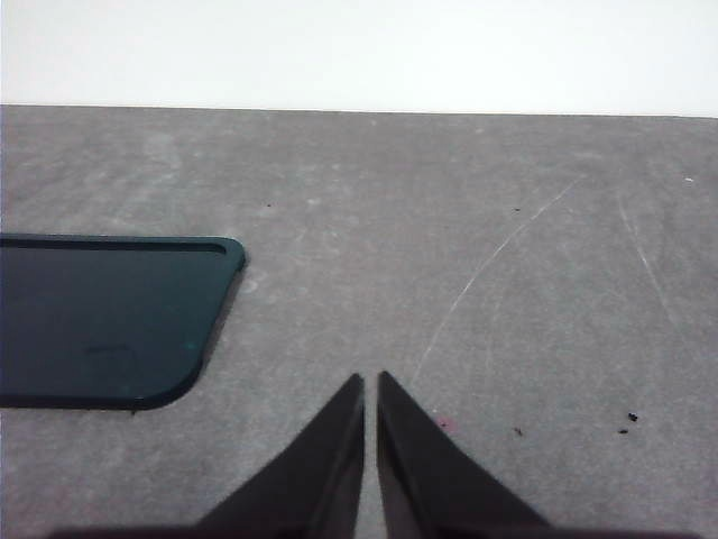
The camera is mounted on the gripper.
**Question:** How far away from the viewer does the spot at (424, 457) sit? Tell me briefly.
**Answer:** From the lens, the spot at (424, 457) is about 8.2 cm away.

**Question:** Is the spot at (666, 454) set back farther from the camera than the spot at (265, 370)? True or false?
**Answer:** False

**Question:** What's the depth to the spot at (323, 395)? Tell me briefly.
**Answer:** Measured from the camera, the spot at (323, 395) is 26.8 cm away.

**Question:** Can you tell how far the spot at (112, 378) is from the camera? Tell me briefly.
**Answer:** The spot at (112, 378) lies at roughly 27.1 cm from the camera.

